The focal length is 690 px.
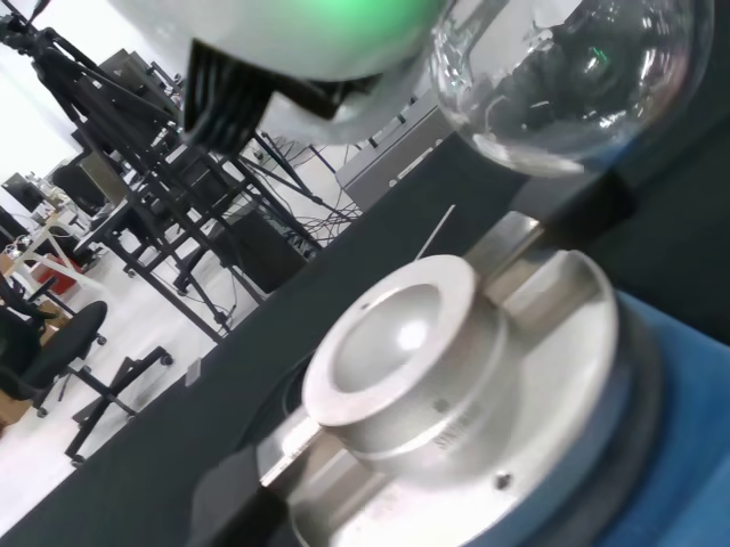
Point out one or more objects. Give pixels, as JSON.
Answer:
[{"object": "silver bowl", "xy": [411, 341]}]

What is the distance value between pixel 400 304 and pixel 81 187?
151.99 inches

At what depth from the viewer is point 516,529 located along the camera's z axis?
19.4 centimetres

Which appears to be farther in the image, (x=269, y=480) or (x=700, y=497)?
(x=269, y=480)

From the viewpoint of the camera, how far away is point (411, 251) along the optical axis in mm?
591

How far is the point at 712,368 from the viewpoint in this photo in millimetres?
218

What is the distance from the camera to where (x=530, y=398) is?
215 mm

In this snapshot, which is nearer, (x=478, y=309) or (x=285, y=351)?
(x=478, y=309)

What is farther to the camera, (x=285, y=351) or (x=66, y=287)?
(x=66, y=287)

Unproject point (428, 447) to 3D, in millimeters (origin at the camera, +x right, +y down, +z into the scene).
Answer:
(19, 54, 219)

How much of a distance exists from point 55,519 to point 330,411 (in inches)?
22.57

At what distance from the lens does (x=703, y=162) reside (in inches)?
16.22

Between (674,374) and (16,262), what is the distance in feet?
16.492

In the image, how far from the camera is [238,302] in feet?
8.844

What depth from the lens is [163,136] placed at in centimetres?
233.5

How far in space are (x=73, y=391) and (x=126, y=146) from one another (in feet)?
6.639

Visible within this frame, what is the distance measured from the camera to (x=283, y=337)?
0.639m

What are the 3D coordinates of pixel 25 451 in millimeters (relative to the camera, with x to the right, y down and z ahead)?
(-1644, 853, 3378)
